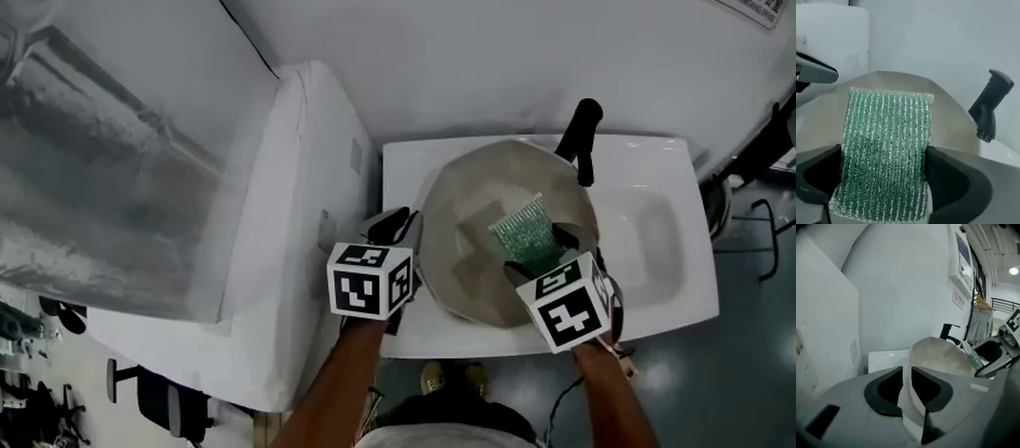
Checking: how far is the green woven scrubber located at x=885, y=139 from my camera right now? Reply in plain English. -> 3.5 inches.
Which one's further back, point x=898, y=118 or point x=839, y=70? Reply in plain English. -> Point x=839, y=70 is deeper.
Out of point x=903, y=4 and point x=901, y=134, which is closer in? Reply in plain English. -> Point x=901, y=134 sits closer.
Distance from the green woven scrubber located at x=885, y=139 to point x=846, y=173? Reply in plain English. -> Looks like 1.7 inches.
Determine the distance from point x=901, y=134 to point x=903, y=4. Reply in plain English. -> They're about 14.1 inches apart.
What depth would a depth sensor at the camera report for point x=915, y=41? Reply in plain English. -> That's 11.2 inches.
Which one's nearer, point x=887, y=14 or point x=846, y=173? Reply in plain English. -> Point x=846, y=173 is the nearer one.
